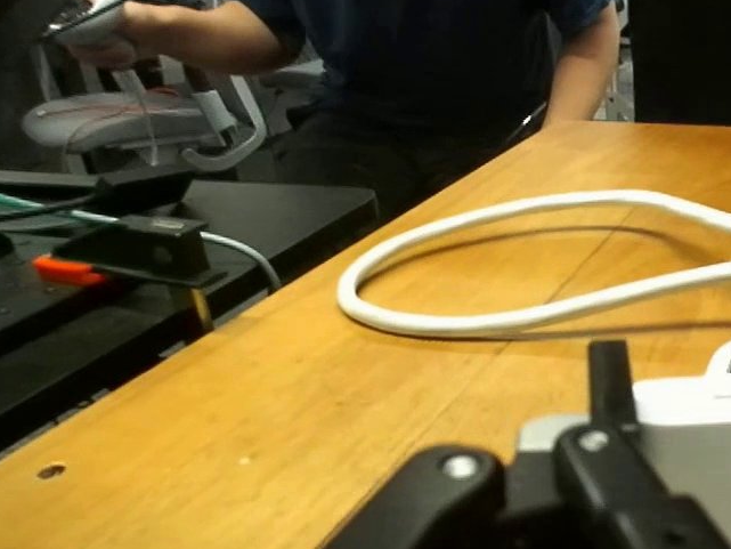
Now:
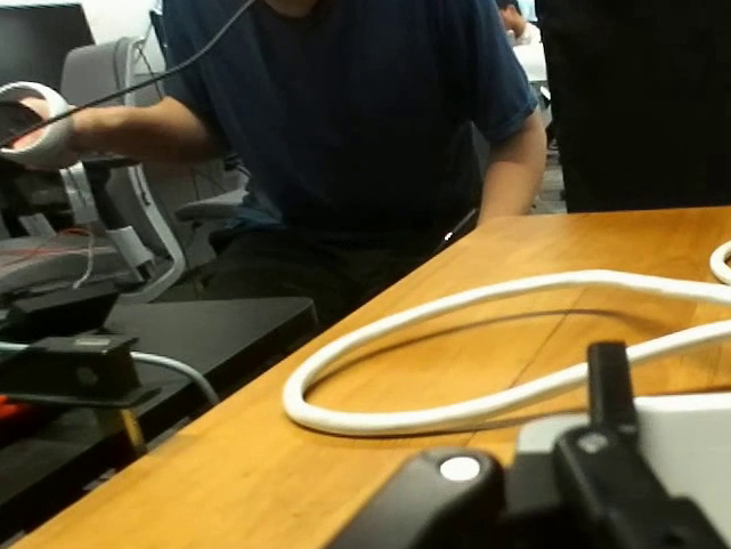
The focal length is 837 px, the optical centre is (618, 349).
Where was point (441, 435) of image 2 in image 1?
[479, 341]
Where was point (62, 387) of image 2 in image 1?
[140, 262]
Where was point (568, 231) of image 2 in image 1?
[629, 142]
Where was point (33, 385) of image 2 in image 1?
[115, 258]
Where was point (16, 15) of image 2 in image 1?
out of view
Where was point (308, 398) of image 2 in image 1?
[360, 293]
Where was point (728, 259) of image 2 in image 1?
out of view
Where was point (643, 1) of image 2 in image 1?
out of view
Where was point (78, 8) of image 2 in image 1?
out of view
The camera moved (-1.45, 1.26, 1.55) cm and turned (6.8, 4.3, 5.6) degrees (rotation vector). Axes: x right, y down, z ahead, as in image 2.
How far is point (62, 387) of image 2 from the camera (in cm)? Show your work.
Same point in image 1: (140, 262)
Lens distortion: small
With the camera's turn undone = (140, 262) rotated by (-6.8, -4.3, -5.6) degrees = (52, 412)
Shift in y = 412 − 387 = 25 px
Pixels from centre = 412 − 349 = 63 px
Depth = (focal length × move down − pixels from centre × move ahead) ÷ shift = (837 × 1.26 − 63 × 1.55) ÷ 25 = (1054.62 − 97.65) ÷ 25 = 956.97 ÷ 25 = 38.3 cm
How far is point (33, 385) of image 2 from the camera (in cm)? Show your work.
Same point in image 1: (115, 258)
Lens distortion: small
With the camera's turn undone = (115, 258) rotated by (-6.8, -4.3, -5.6) degrees = (25, 410)
Shift in y = 410 − 385 = 25 px
Pixels from centre = 410 − 349 = 61 px
Depth = (focal length × move down − pixels from centre × move ahead) ÷ shift = (837 × 1.26 − 61 × 1.55) ÷ 25 = (1054.62 − 94.55) ÷ 25 = 960.07 ÷ 25 = 38.4 cm
